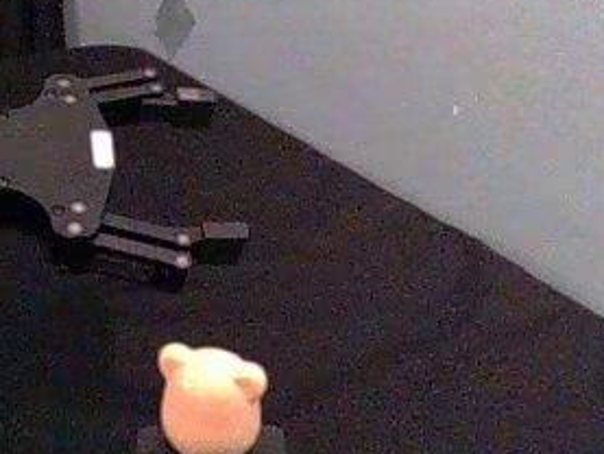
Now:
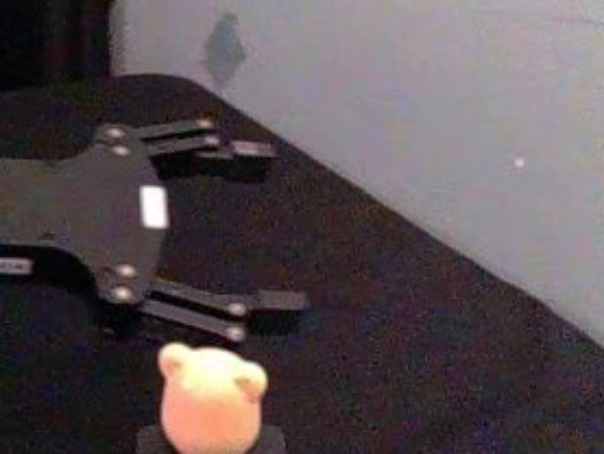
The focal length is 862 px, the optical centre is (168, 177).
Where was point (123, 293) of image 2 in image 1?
[75, 228]
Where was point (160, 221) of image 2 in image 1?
[108, 162]
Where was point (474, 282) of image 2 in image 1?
[417, 226]
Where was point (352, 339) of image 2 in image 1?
[301, 281]
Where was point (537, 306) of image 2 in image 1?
[476, 245]
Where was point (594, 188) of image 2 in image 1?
[523, 129]
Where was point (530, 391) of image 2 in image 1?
[469, 320]
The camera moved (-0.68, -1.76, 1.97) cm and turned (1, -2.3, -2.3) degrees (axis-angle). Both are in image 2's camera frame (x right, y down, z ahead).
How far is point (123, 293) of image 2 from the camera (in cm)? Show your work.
In image 1: (75, 228)
Lens distortion: small
Without the rotation = (75, 228) rotated by (-1, 2.3, 2.3) degrees = (108, 240)
Disparity in y = 240 - 293 = -53 px
Pixels from centre = 240 - 177 = 63 px
Depth = (focal length * move down - pixels from centre * move ahead) / disparity = (862 * (-1.76) - 63 * 1.97) / (-53) = (-1517.12 - 124.11) / (-53) = -1641.23 / (-53) = 31.0 cm
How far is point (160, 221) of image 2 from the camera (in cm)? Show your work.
In image 1: (108, 162)
Lens distortion: small
Without the rotation = (108, 162) rotated by (-1, 2.3, 2.3) degrees = (143, 175)
Disparity in y = 175 - 221 = -46 px
Pixels from centre = 175 - 177 = -2 px
Depth = (focal length * move down - pixels from centre * move ahead) / disparity = (862 * (-1.76) - (-2) * 1.97) / (-46) = (-1517.12 - (-3.94)) / (-46) = -1513.18 / (-46) = 32.9 cm
